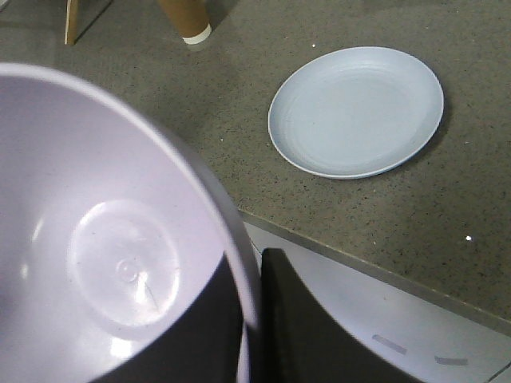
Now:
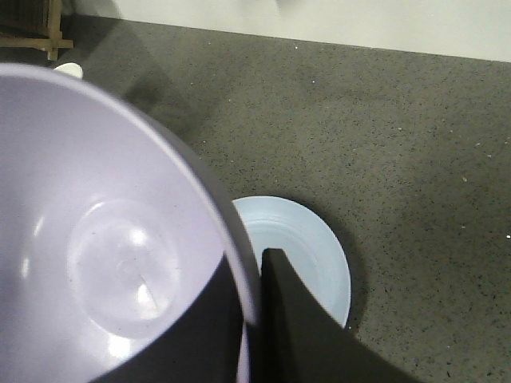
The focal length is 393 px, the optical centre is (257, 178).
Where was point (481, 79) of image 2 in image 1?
out of view
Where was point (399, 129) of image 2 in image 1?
[468, 0]
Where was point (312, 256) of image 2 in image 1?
[402, 86]
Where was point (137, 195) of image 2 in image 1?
moved
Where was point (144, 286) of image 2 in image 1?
moved
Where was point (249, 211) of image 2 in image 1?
[342, 62]
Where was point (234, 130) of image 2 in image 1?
[315, 15]
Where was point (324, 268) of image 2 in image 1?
[415, 92]
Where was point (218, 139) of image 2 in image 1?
[301, 23]
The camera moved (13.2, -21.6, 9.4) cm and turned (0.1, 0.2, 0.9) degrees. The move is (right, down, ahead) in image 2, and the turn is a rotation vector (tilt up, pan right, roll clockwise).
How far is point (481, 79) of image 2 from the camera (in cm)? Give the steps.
Same point in image 1: out of view, so can't triangulate
Depth ≈ 52.2 cm
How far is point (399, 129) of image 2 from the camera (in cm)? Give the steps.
Same point in image 1: (468, 0)
Lens distortion: small
With the camera's turn undone = (468, 0) rotated by (-0.1, -0.2, -0.9) degrees = (463, -2)
Shift in y = -2 - 129 = -131 px
Pixels from centre = -2 - 178 = -180 px
Depth = (focal length * move down - pixels from centre * move ahead) / shift = (393 * (-21.6) - (-180) * 9.4) / (-131) = (-8488.8 - (-1692)) / (-131) = -6796.8 / (-131) = 51.9 cm
